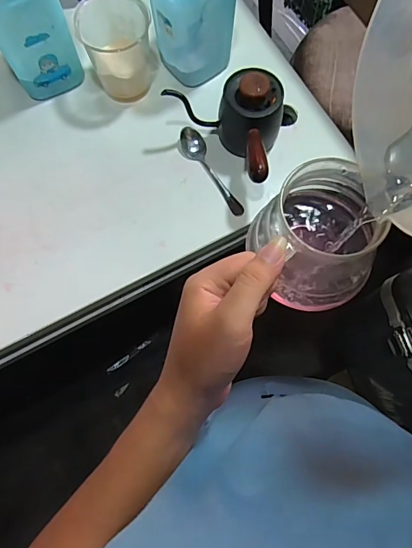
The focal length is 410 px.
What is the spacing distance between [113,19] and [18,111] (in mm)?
180

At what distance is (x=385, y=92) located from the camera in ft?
0.873

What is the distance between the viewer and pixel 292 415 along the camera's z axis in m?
0.321

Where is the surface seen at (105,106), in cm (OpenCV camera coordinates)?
(-13.9, -23.2, 56.9)

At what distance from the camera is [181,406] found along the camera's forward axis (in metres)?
0.264

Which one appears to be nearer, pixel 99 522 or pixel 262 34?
pixel 99 522

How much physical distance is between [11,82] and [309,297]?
493 millimetres

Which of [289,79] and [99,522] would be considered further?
[289,79]

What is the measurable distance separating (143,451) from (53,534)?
99 mm

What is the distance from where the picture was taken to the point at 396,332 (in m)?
0.629

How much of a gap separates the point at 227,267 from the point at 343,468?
15.3 cm

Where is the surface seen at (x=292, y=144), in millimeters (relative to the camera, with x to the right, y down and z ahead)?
(115, -170, 538)

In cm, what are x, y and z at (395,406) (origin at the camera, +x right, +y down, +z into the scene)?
(32.8, 23.1, 70.7)

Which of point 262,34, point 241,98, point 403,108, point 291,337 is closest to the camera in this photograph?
point 403,108

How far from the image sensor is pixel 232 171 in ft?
1.746

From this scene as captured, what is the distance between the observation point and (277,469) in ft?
0.871

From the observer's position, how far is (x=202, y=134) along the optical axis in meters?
0.543

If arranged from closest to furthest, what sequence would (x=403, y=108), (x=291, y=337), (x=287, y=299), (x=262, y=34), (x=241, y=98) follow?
(x=403, y=108) → (x=287, y=299) → (x=241, y=98) → (x=262, y=34) → (x=291, y=337)

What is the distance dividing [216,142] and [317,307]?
306 millimetres

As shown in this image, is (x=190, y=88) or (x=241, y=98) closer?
(x=241, y=98)

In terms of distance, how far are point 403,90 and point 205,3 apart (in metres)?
0.342

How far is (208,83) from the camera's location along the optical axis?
0.584 m

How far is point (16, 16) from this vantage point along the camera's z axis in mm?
454
